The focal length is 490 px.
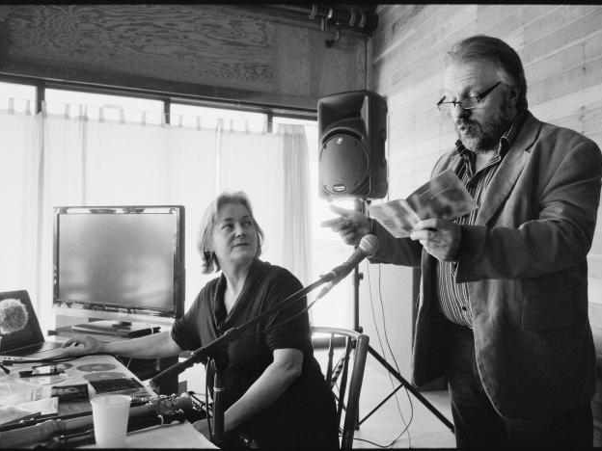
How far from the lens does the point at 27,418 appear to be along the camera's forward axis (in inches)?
42.3

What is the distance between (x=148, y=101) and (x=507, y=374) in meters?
3.49

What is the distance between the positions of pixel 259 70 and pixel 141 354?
2885mm

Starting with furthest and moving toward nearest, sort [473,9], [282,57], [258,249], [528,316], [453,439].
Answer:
[282,57], [473,9], [453,439], [258,249], [528,316]

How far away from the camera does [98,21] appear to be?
3564mm

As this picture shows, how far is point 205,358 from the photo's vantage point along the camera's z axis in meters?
0.97

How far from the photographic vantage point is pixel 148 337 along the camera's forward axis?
176 cm

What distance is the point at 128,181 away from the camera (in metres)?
3.76

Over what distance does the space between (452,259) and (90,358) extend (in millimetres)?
1251

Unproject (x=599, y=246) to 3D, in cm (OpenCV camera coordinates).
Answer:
(133, 9, 213)

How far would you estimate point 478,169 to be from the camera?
141 cm

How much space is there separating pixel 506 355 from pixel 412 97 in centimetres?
285

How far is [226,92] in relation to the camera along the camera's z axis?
3.95m

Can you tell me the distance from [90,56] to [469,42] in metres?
3.06

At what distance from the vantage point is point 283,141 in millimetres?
4189

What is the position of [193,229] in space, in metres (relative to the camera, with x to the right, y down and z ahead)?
(-0.86, 0.03, 3.92)

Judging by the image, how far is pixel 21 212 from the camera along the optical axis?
350 centimetres

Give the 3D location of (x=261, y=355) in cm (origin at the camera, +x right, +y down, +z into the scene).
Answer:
(-12, 40, 149)

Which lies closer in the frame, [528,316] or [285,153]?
[528,316]

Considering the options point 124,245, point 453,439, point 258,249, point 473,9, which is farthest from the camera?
point 473,9

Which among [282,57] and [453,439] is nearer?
[453,439]

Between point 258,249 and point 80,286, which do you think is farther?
point 80,286

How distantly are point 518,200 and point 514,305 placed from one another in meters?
0.26
